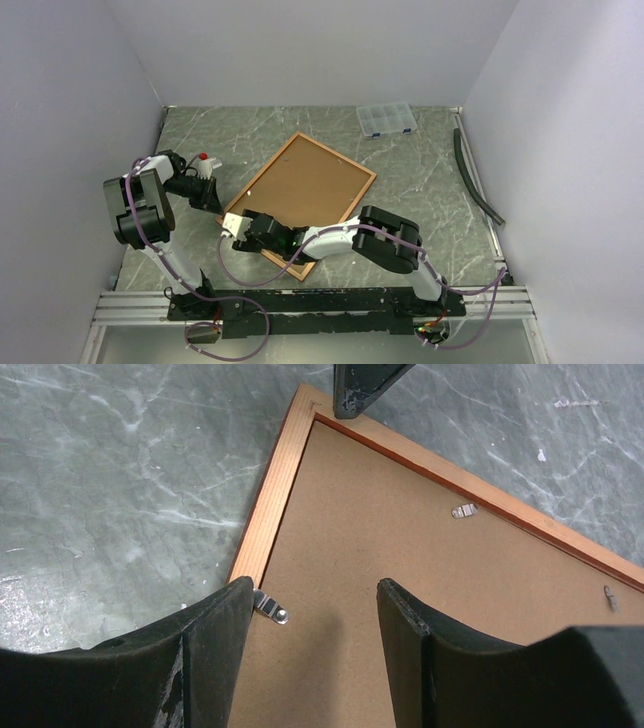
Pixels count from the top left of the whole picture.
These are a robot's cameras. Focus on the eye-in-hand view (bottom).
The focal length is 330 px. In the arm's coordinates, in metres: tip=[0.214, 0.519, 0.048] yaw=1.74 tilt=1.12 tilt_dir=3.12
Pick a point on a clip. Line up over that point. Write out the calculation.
Clip: at (270, 607)
Where the gripper would land: (300, 589)
Gap right in the picture ≈ -0.016 m
Gap up in the picture ≈ -0.009 m
Picture right, in the arm's axes = (cos(yaw), sin(yaw)) = (cos(1.74), sin(1.74)) = (-0.168, 0.986)
Picture up, in the arm's axes = (-sin(yaw), cos(yaw)) = (-0.986, -0.168)
Move = gap right × picture right + gap up × picture up = -0.016 × (-0.168, 0.986) + (-0.009) × (-0.986, -0.168) = (0.012, -0.014) m
Target = tip + move = (0.214, 0.519) + (0.012, -0.014) = (0.226, 0.505) m
Distance to move = √(0.012² + (-0.014)²) = 0.018 m
Lined up before moving (within 0.02 m)? 0.018 < 0.02, so yes
